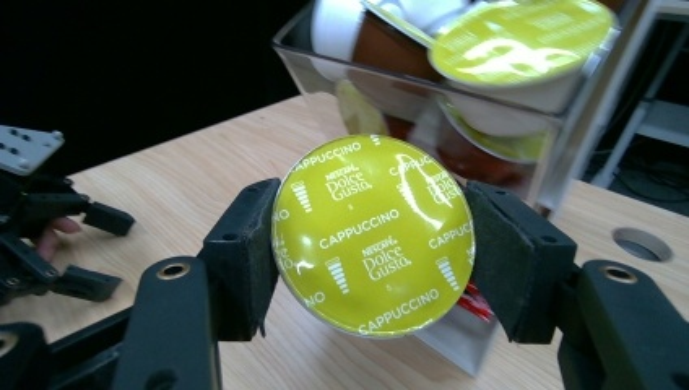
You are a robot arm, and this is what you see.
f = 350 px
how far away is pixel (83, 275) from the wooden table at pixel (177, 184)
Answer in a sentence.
They're about 17.3 centimetres apart.
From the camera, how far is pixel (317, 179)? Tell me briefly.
Estimated at 8.2 centimetres.
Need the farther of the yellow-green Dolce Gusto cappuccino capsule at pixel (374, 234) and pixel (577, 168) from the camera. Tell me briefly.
pixel (577, 168)
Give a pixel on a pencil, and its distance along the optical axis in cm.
I don't see the pencil anywhere in the frame.
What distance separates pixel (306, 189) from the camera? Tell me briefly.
Looks like 8.2 centimetres.
